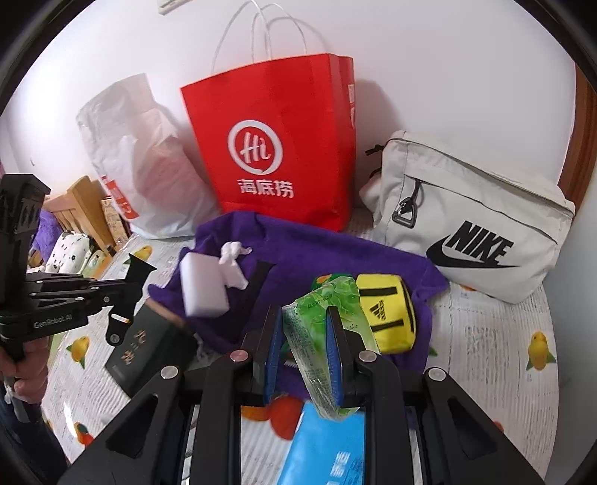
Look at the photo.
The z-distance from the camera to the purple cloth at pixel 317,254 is 13.5 in.
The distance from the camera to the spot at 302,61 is 7.2 in.
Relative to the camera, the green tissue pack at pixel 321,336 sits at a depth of 4.2 in.
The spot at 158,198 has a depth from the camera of 12.8 in.
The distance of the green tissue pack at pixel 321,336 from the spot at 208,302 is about 7.6 in.
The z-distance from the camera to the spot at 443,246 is 10.0 in.
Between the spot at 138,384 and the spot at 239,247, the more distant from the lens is the spot at 239,247.
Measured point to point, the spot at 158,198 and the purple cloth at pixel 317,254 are 11.2 in apart.
